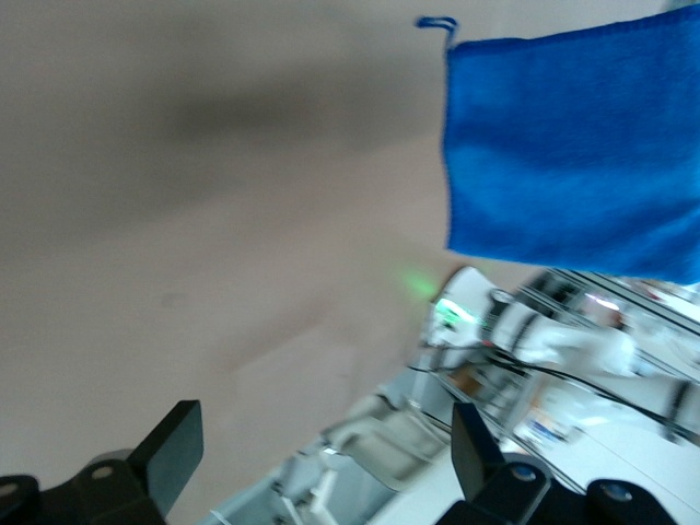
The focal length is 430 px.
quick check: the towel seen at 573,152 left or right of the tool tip Confirmed: right.
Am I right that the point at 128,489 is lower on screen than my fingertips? Yes.
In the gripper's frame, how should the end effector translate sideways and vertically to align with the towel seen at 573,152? You'd move 0.174 m right and 0.134 m up.
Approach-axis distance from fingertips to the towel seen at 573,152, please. Something like 0.162 m.
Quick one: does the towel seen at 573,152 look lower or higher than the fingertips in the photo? In the photo, the towel seen at 573,152 appears higher than the fingertips.
